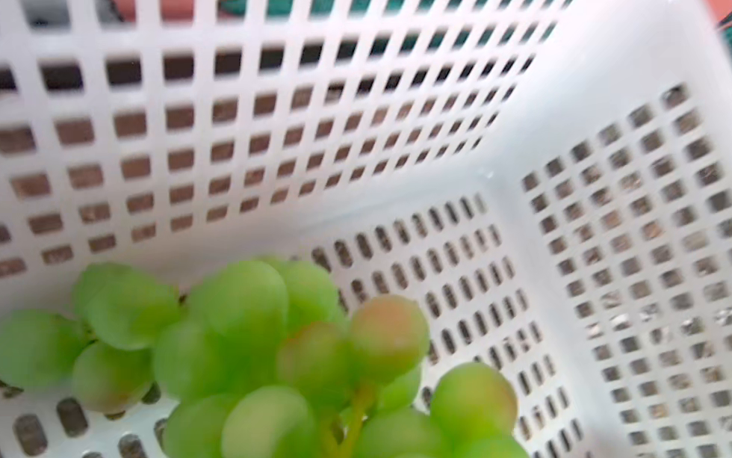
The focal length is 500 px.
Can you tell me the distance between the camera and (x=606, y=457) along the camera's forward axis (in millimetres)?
215

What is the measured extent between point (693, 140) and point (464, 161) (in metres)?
0.094

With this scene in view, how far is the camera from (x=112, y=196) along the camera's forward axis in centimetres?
14.8

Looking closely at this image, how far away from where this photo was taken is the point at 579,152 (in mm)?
211

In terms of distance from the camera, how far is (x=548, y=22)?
0.180 meters

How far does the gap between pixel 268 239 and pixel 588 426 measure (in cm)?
16.5

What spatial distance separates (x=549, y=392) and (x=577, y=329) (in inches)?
1.22

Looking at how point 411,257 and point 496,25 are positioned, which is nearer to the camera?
point 496,25

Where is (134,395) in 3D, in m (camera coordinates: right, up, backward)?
(-0.062, -0.044, -0.148)

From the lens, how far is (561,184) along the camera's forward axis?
22.0 centimetres

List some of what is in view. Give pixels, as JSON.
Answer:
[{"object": "green grapes", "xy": [293, 429]}]

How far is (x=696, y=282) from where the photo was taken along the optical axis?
18.2 centimetres

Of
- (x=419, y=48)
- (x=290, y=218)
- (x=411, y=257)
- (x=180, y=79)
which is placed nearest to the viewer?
(x=180, y=79)

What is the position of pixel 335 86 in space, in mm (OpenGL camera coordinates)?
(-7, 38, -155)

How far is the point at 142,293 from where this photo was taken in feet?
0.444

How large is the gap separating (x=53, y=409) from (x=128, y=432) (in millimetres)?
20

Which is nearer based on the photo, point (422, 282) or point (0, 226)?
point (0, 226)

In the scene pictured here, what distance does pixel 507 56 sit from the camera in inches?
7.28
